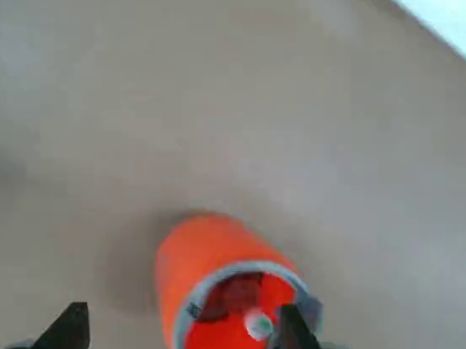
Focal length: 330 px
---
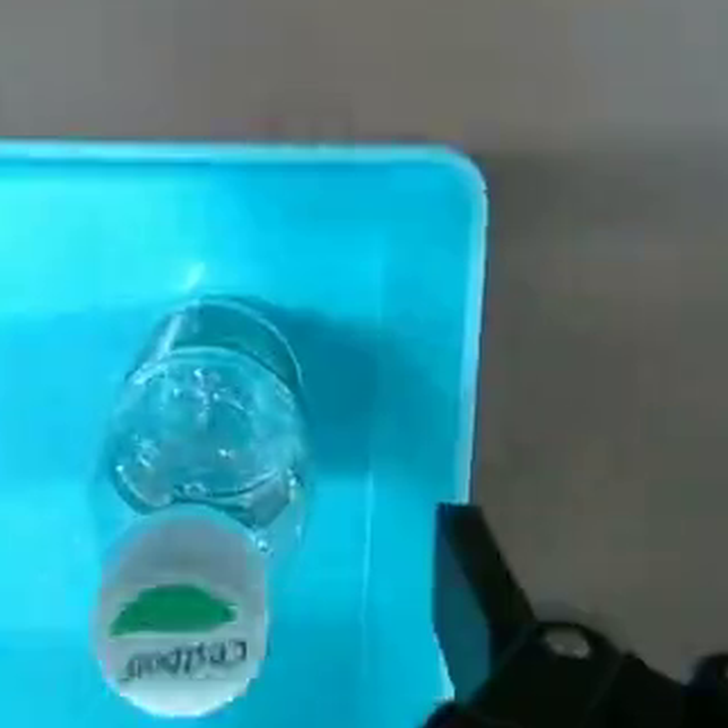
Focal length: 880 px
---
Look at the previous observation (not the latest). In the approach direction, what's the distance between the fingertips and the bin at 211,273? 18.1 cm.
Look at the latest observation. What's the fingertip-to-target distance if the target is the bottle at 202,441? 5.0 cm.
